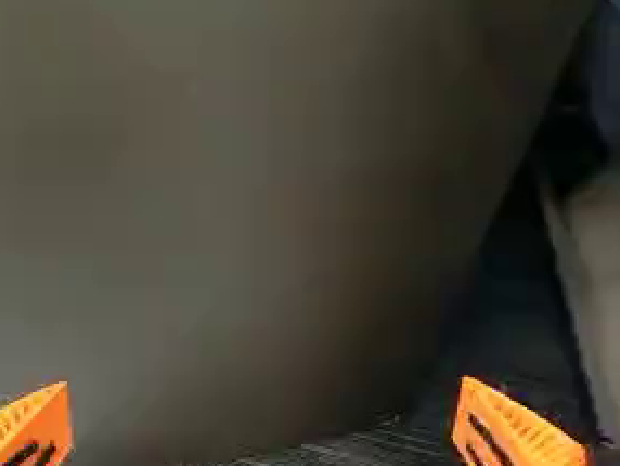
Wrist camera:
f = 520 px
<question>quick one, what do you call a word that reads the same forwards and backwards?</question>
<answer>A palindrome</answer>
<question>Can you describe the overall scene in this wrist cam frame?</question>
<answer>A large, blurry grey-brown surface fills most of the view, with a dark gap and a paler shape off to the right. Two orange gripper fingers with black marks poke in at the bottom left and bottom right. The image is dim and lacks sharp detail.</answer>
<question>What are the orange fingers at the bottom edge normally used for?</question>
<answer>They're used for gripping and holding objects.</answer>
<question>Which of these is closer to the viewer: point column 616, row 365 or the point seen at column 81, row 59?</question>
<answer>The point seen at column 81, row 59 is nearer the lens.</answer>
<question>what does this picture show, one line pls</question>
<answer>A gripper's view with two orange fingers in front of a big, blurry grey-brown surface and a dark area to the right.</answer>
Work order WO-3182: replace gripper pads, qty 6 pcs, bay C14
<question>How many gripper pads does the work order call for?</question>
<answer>It calls for 6 pcs.</answer>
